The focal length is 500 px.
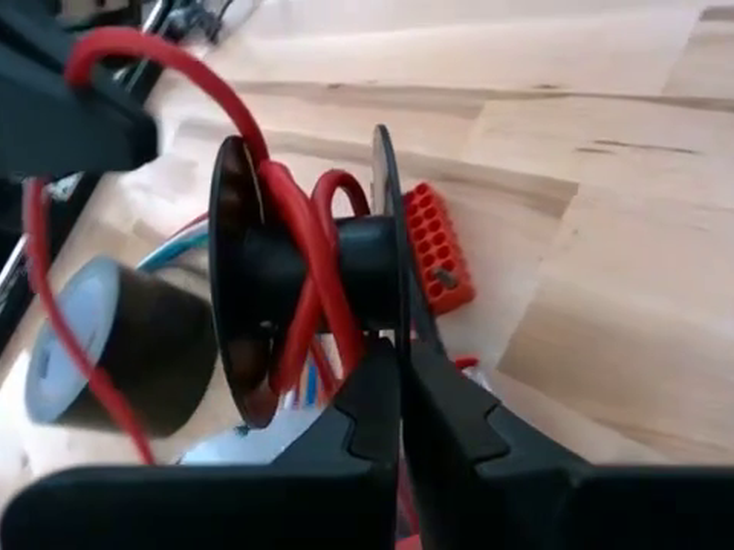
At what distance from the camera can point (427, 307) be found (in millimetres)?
218

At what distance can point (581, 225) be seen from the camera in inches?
8.02

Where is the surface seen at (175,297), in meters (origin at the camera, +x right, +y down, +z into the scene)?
(-0.125, 0.014, 0.319)

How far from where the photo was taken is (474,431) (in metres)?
0.065

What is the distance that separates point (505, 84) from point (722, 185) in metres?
0.118

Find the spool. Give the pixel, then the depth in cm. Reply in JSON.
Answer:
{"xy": [298, 275], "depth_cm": 11.4}

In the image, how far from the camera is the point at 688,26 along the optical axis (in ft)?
0.680

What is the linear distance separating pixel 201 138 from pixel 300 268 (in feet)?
1.312

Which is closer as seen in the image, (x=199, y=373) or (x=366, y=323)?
(x=366, y=323)

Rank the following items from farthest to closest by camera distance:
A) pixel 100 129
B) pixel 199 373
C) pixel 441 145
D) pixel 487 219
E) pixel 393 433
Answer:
1. pixel 199 373
2. pixel 441 145
3. pixel 487 219
4. pixel 100 129
5. pixel 393 433

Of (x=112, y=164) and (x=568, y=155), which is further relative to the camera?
(x=568, y=155)

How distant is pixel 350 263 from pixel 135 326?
213 millimetres

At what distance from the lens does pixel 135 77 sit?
59.3cm

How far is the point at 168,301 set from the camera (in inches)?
12.15

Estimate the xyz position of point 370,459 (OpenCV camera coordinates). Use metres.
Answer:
(0.000, 0.021, 0.058)

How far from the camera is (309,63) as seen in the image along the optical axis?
1.283 ft

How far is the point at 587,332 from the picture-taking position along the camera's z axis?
0.187 m

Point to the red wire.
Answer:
[187, 60]

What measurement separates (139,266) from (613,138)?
14.31 inches
